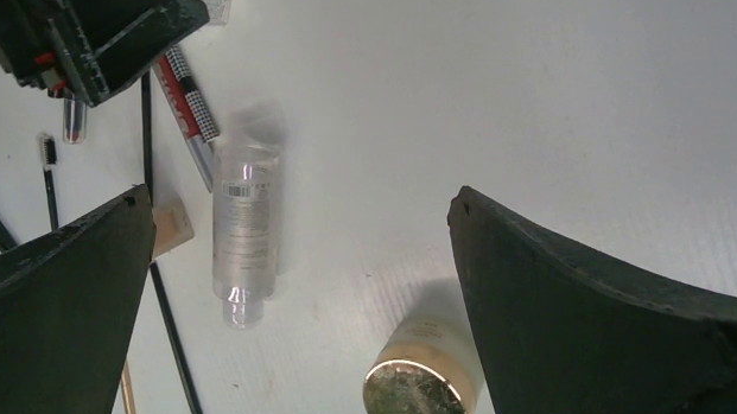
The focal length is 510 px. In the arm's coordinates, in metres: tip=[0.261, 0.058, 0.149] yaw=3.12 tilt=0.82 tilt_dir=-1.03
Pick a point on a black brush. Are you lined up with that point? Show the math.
Black brush: at (49, 153)
Spot straight below the gripper: (434, 115)
Offset right in the image: about -0.324 m
Offset up in the image: about -0.063 m
Image right, in the arm's axes = (cos(yaw), sin(yaw)) = (cos(3.12), sin(3.12)) = (-1.000, 0.022)
Image up, in the arm's axes = (-sin(yaw), cos(yaw)) = (-0.022, -1.000)
Move = offset right * image right + offset up * image up = -0.324 * (-1.000, 0.022) + (-0.063) * (-0.022, -1.000) = (0.325, 0.056) m
Target = tip + move = (0.261, 0.058) + (0.325, 0.056) = (0.586, 0.114) m
Distance to move = sqrt(0.325^2 + 0.056^2) = 0.330 m
Lined up (within 0.02 m)? 0.330 >= 0.02, so no
